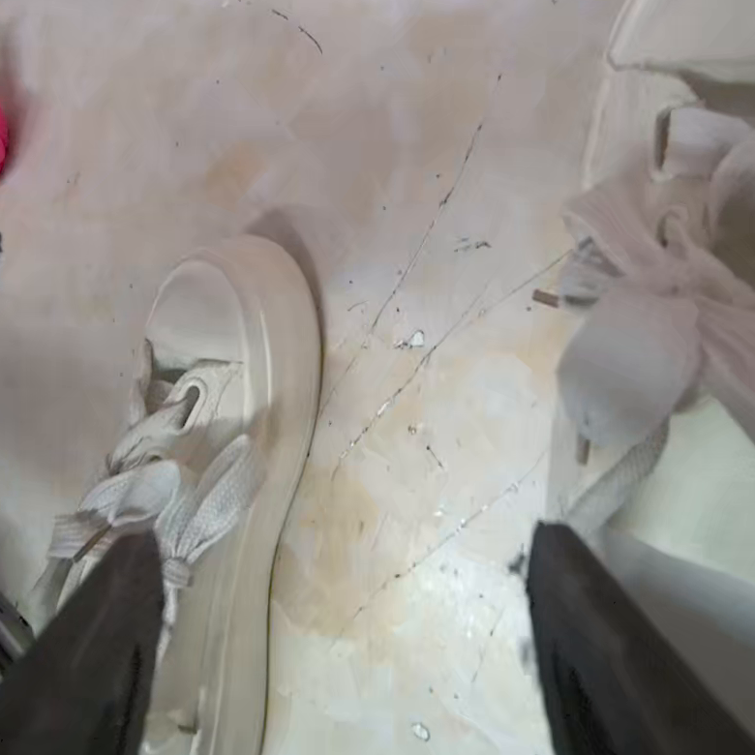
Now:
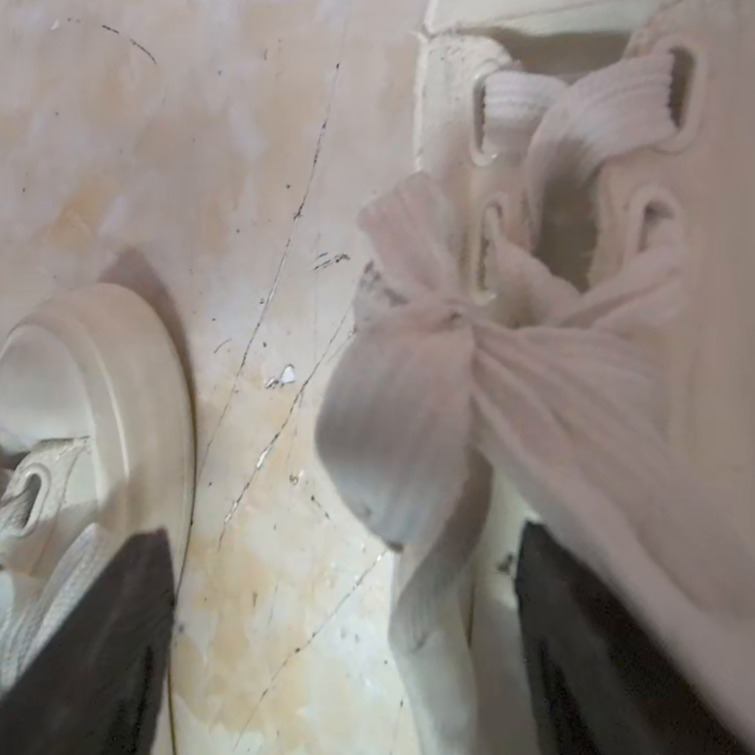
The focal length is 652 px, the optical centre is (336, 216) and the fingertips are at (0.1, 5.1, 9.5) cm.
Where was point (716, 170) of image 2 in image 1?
out of view
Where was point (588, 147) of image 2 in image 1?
out of view
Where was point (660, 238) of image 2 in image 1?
out of view
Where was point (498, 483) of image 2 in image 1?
[680, 420]
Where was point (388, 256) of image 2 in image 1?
[608, 237]
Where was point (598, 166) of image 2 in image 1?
out of view
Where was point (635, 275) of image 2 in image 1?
out of view
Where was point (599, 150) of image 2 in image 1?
out of view
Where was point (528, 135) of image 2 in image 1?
[713, 162]
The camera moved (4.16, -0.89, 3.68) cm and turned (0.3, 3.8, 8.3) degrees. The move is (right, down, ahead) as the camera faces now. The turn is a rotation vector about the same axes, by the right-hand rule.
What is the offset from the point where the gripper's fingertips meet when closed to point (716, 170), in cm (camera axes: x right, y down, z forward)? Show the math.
In image 1: out of view, so can't triangulate
Depth by eye ≈ 12.3 cm
Right of the camera = (x - centre x) × depth / focal length = (716 - 336) × 12.3 / 652 = 7.2 cm
Down from the camera = (y - centre y) × depth / focal length = (170 - 216) × 12.3 / 652 = -0.9 cm
Offset = (right, down, depth) - fingertips = (7.2, -0.9, 12.3) - (0.1, 5.1, 9.5) = (7.1, -6.0, 2.8) cm
Between the fingers? no
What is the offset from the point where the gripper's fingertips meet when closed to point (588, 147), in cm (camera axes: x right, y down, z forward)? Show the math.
In image 1: out of view, so can't triangulate
Depth by eye ≈ 12.7 cm
Right of the camera = (x - centre x) × depth / focal length = (588 - 336) × 12.7 / 652 = 4.9 cm
Down from the camera = (y - centre y) × depth / focal length = (147 - 216) × 12.7 / 652 = -1.3 cm
Offset = (right, down, depth) - fingertips = (4.9, -1.3, 12.7) - (0.1, 5.1, 9.5) = (4.8, -6.4, 3.2) cm
Between the fingers? no
